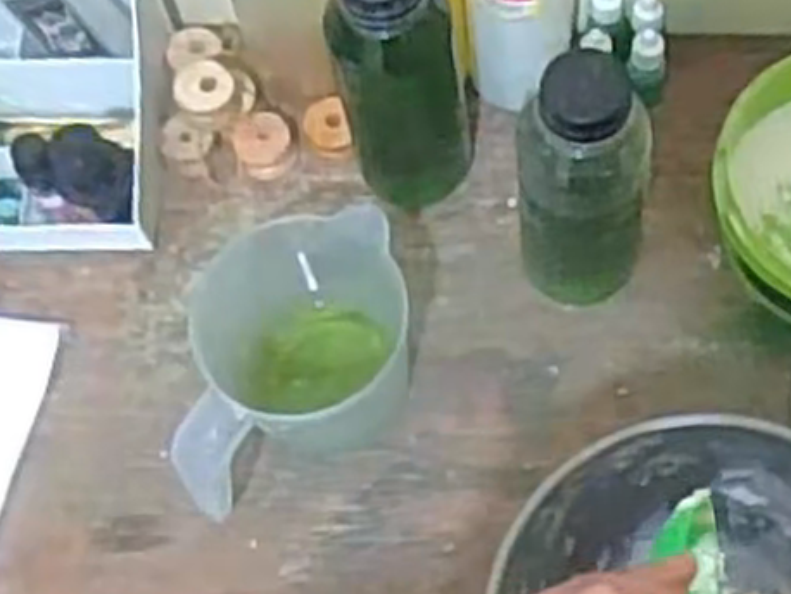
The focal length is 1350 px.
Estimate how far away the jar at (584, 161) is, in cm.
67.7
